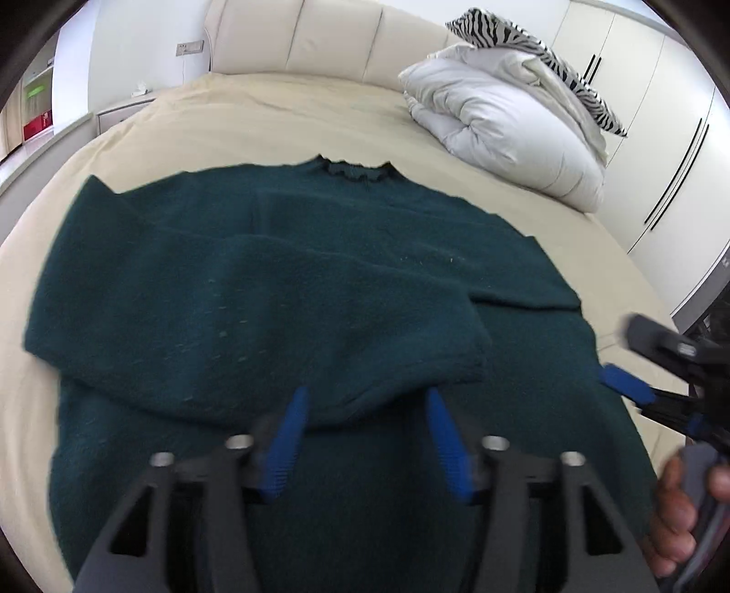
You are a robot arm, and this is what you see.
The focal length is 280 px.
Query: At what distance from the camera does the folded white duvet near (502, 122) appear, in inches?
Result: 17.2
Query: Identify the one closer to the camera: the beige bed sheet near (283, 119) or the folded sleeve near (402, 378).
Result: folded sleeve
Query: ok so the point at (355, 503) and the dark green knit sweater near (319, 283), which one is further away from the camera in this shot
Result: dark green knit sweater near (319, 283)
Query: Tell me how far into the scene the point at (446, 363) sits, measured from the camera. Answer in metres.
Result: 0.132
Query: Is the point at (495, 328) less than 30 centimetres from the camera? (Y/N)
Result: Y
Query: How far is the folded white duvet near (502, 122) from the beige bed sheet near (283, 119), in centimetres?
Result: 44.5
